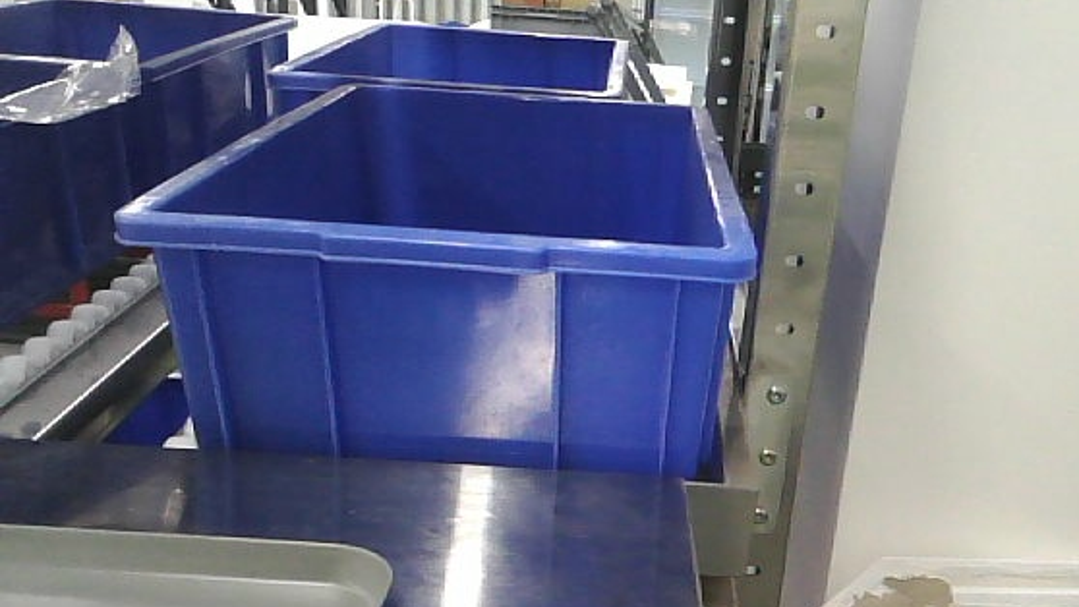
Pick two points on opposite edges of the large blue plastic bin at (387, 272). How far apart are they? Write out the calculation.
Actual size ~ 31.5 cm
Opposite edges: (157, 258), (732, 293)
Apparent size = sqrt((732 - 157)**2 + (293 - 258)**2) = 576 px
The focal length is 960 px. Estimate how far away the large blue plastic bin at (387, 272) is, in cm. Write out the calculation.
Distance = focal length * actual size / apparent size = 960 * 31.5 / 576 = 52.5 cm
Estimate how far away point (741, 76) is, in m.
1.016
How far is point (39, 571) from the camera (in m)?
0.428
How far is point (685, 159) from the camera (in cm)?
84.0
